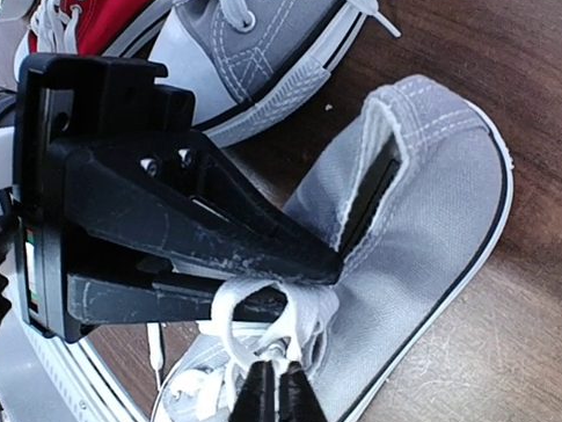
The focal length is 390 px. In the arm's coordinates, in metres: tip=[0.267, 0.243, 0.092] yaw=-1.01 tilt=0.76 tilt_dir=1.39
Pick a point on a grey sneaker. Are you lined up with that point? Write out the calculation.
Grey sneaker: at (409, 191)
Going straight down, the gripper lands at: (352, 325)
Gap right in the image ≈ 0.025 m
Gap up in the image ≈ 0.048 m
Image right, in the arm's axes = (cos(yaw), sin(yaw)) = (cos(-1.01), sin(-1.01)) = (0.532, -0.847)
Image up, in the arm's axes = (-sin(yaw), cos(yaw)) = (0.847, 0.532)
Move = gap right × image right + gap up × image up = 0.025 × (0.532, -0.847) + 0.048 × (0.847, 0.532) = (0.054, 0.004) m
Target = tip + move = (0.267, 0.243) + (0.054, 0.004) = (0.321, 0.247) m
Distance to move = √(0.054² + 0.004²) = 0.054 m
Lined up (within 0.02 m)? 0.054 ≥ 0.02, so no
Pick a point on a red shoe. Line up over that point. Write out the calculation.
Red shoe: at (108, 1)
Going straight down, the gripper lands at: (352, 325)
Gap right in the image ≈ -0.152 m
Gap up in the image ≈ 0.172 m
Image right, in the arm's axes = (cos(yaw), sin(yaw)) = (cos(-1.01), sin(-1.01)) = (0.532, -0.847)
Image up, in the arm's axes = (-sin(yaw), cos(yaw)) = (0.847, 0.532)
Move = gap right × image right + gap up × image up = -0.152 × (0.532, -0.847) + 0.172 × (0.847, 0.532) = (0.065, 0.220) m
Target = tip + move = (0.267, 0.243) + (0.065, 0.220) = (0.332, 0.463) m
Distance to move = √(0.065² + 0.220²) = 0.229 m
Lined up already (within 0.02 m)? 0.229 ≥ 0.02, so no
